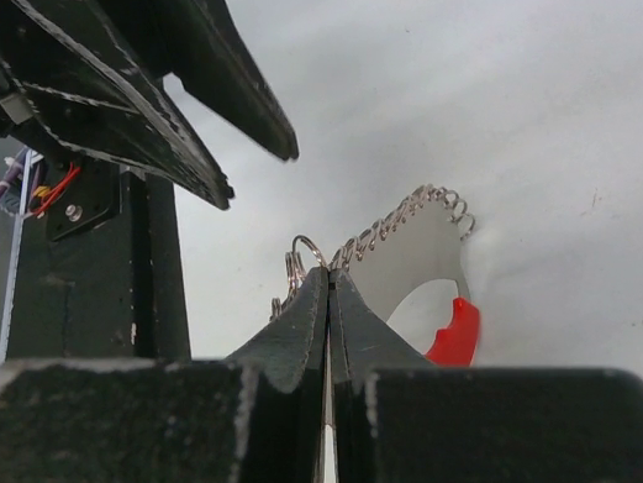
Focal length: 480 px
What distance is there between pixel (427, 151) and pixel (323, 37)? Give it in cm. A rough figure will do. Estimated: 15 cm.
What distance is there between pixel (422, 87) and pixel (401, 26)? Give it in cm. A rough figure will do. Estimated: 7 cm.
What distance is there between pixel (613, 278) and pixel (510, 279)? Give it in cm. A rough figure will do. Estimated: 5 cm.
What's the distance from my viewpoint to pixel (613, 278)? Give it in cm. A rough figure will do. Close to 23 cm.
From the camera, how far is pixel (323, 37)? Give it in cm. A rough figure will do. The depth is 39 cm.
